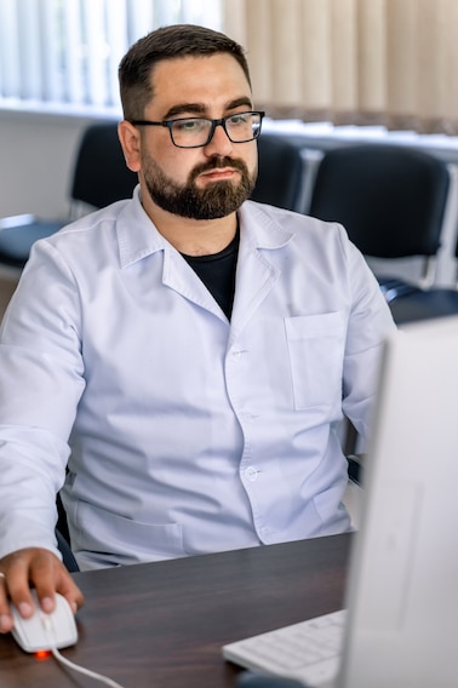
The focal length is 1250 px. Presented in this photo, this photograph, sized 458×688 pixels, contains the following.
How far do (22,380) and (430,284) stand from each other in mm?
2707

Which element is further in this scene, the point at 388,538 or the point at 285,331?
the point at 285,331

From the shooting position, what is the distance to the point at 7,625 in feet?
4.26

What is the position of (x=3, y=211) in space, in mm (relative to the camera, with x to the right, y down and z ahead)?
(-1092, -641, 6020)

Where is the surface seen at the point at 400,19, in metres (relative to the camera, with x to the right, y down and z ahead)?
(0.56, -1.06, 4.06)

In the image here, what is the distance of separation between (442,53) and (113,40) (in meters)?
1.69

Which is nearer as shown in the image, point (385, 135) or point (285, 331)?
point (285, 331)

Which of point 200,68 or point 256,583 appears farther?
point 200,68

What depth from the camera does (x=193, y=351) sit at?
1.80m

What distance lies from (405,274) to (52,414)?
2780 millimetres

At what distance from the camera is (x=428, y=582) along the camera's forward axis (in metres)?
0.89

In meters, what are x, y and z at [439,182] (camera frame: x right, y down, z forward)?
(0.63, -0.49, 3.75)

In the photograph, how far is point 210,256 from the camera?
1923 millimetres

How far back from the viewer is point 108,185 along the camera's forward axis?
469 cm

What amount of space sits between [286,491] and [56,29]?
4.06 m

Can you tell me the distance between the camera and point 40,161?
5.77m

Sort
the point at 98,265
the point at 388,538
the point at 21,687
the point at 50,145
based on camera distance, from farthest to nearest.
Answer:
the point at 50,145 → the point at 98,265 → the point at 21,687 → the point at 388,538

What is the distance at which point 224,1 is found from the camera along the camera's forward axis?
4.63 metres

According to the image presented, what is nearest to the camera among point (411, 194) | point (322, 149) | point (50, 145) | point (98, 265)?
point (98, 265)

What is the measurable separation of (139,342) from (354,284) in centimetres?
36

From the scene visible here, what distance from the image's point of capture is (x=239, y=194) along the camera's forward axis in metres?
1.84

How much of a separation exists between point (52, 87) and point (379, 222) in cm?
215

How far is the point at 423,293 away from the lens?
370cm
